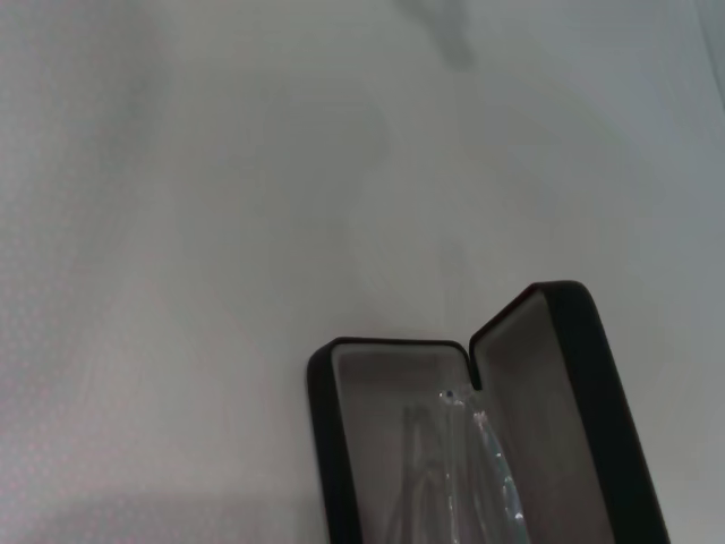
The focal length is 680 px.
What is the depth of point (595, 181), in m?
0.37
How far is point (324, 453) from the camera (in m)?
0.20
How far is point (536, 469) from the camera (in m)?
0.20
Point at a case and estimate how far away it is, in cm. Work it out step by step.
Pixel: (539, 367)
Edge pixels: (317, 455), (627, 409)
Size in the image = √((627 − 317)² + (455 − 409)²) = 313 px
True size ≈ 8.7 cm
Depth = focal length × true size / size in the image = 680 × 8.7 / 313 = 18.9 cm
